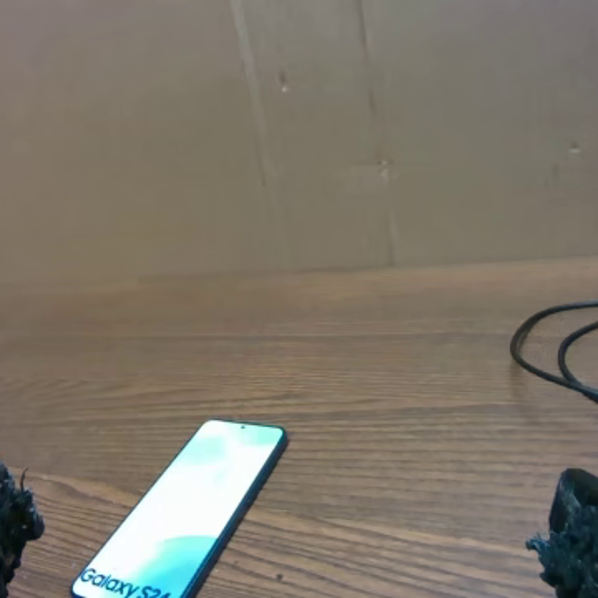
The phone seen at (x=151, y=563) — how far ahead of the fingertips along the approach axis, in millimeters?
157
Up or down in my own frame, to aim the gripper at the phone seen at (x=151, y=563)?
down
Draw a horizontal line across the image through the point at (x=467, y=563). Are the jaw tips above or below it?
above
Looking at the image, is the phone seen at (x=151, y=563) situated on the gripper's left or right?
left
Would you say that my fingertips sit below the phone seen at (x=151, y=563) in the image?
no
